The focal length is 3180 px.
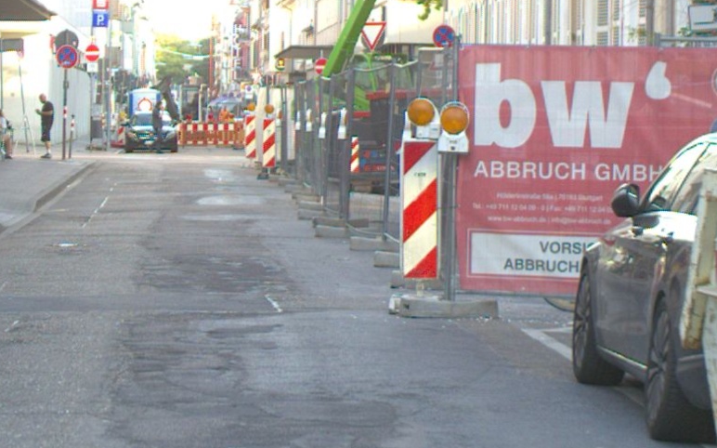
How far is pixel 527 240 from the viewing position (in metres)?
23.0

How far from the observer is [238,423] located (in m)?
15.1

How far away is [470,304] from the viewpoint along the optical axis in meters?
22.9

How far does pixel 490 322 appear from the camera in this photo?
2223 centimetres

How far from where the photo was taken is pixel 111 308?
2364 cm

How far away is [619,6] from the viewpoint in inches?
2067

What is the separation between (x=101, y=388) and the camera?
16.7m

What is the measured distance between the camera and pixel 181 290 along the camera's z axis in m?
25.7
